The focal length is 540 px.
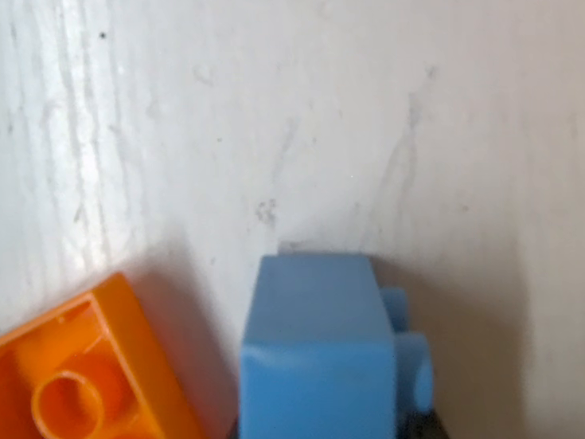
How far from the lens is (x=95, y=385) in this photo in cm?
10.0

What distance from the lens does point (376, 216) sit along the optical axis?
3.76 inches

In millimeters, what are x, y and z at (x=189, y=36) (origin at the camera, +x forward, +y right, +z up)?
(93, -18, 31)

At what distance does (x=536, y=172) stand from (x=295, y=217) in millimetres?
42

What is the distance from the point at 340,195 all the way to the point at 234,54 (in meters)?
0.03

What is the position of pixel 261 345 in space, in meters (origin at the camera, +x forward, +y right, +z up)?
(0.070, -0.004, -0.014)

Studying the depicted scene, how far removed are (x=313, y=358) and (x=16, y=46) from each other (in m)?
0.08

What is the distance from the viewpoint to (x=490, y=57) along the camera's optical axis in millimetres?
85

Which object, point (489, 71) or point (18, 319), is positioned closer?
point (489, 71)

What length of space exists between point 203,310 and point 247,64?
44 mm

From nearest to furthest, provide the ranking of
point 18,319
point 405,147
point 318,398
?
point 318,398, point 405,147, point 18,319

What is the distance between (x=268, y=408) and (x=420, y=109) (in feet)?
0.16

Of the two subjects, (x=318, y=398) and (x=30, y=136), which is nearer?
(x=318, y=398)

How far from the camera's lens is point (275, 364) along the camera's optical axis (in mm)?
70

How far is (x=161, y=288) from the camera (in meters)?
0.11

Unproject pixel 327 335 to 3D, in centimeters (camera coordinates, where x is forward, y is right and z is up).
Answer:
(7.1, 0.5, -1.3)

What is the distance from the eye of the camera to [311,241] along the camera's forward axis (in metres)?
0.10

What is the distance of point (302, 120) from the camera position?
93mm

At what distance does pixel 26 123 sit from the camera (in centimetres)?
10.3

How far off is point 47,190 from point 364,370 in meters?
0.07

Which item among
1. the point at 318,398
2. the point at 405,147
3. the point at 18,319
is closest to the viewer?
the point at 318,398

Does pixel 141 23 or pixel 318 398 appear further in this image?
pixel 141 23

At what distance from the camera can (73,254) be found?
10.8 centimetres
